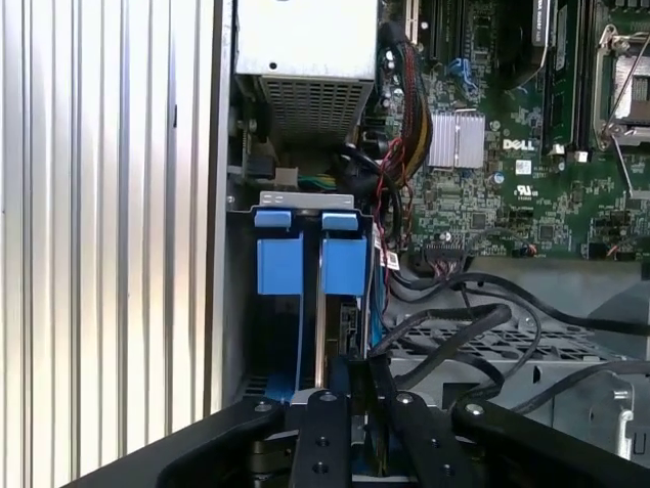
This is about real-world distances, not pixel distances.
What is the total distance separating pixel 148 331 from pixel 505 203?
31.7 cm

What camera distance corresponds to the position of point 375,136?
308 mm

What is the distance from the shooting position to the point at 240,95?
196mm

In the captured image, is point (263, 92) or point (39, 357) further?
point (39, 357)

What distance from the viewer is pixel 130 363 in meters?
0.340

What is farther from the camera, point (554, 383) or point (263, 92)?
point (554, 383)

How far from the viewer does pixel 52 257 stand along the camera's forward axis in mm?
334

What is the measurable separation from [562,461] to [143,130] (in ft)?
1.167

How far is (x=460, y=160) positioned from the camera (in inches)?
12.77

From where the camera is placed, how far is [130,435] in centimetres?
34.1

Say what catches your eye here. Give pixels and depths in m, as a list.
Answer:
- disk [344, 266]: 0.191 m

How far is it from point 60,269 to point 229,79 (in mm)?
257

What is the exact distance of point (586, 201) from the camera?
33.9cm

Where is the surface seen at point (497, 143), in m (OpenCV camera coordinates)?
(0.142, -0.082, 0.332)

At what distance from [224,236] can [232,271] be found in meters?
0.025

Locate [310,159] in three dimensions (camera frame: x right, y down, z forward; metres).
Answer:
(-0.011, -0.067, 0.322)

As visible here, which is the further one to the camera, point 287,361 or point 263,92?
point 287,361

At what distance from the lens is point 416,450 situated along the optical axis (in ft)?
0.279
